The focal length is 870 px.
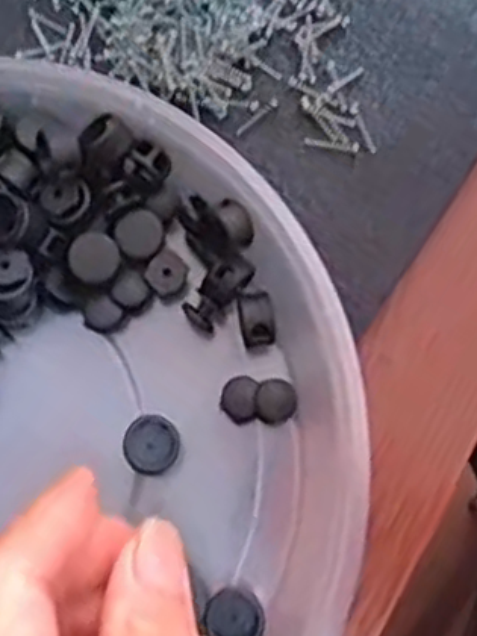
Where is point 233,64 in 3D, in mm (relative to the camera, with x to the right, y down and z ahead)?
(-2, -93, 311)

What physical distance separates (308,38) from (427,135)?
0.058 meters

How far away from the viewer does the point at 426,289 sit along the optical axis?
0.309 meters

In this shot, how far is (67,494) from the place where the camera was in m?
0.207

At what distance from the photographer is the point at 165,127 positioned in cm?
27.5

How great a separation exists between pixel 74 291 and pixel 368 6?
0.157 metres

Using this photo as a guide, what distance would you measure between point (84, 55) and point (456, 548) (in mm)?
485

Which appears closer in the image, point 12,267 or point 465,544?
point 12,267

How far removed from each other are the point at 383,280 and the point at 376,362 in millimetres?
28

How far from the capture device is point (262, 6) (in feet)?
1.035

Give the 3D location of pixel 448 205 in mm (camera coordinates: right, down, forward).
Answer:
(75, -41, 312)

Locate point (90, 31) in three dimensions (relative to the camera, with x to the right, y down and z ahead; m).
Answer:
(-0.056, -0.108, 0.314)

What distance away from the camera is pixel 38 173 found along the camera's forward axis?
0.276 m

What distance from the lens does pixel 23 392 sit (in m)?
0.296

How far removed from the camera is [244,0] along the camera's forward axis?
31.4 cm

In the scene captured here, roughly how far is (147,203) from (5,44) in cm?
9.3

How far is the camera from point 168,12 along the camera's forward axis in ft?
1.012

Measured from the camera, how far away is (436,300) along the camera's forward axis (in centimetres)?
30.9
